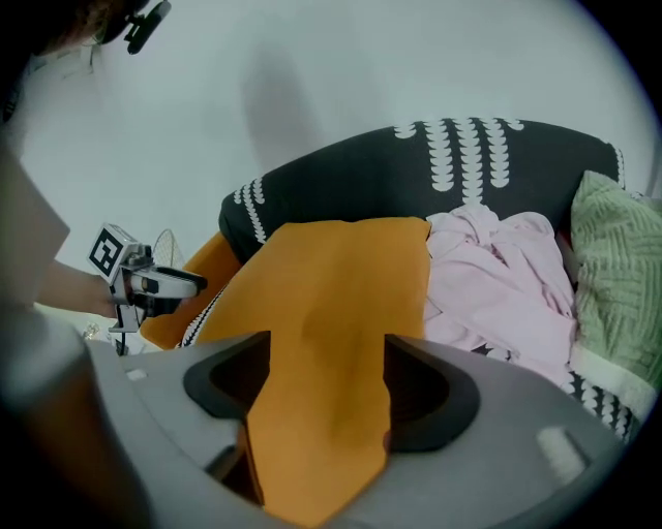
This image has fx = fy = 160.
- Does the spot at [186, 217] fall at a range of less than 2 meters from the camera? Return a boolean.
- true
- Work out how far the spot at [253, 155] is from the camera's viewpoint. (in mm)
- The distance between the lens and the spot at [253, 155] is 498 millimeters.
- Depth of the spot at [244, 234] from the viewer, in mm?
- From the lens, the spot at [244, 234] is about 652 millimeters away.
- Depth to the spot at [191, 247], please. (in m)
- The spot at [191, 247] sits 1.01 meters from the camera.
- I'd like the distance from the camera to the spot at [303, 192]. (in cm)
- The distance between the lens and the spot at [303, 192] is 47 centimeters.
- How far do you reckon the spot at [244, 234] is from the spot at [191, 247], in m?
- The estimated distance from the spot at [191, 247] to the spot at [244, 234] is 0.79 meters.
